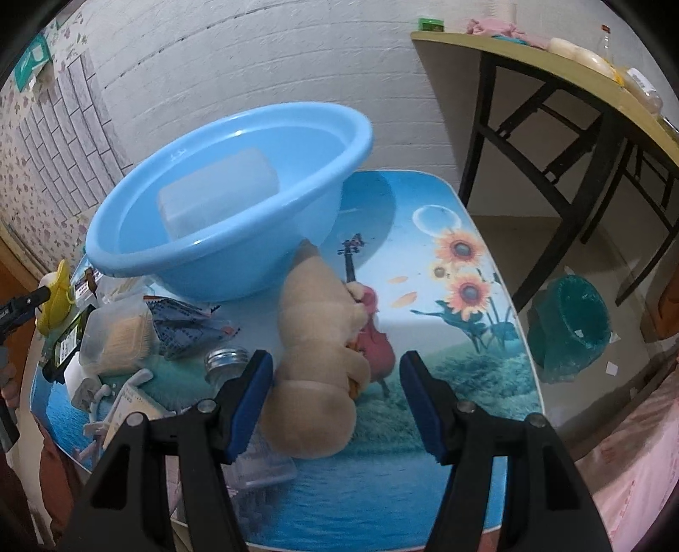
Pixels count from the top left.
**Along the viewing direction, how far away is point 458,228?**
8.9in

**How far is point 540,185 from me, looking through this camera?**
13.9in

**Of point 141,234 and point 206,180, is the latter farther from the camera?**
no

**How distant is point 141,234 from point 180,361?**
5.1in

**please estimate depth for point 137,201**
8.0in

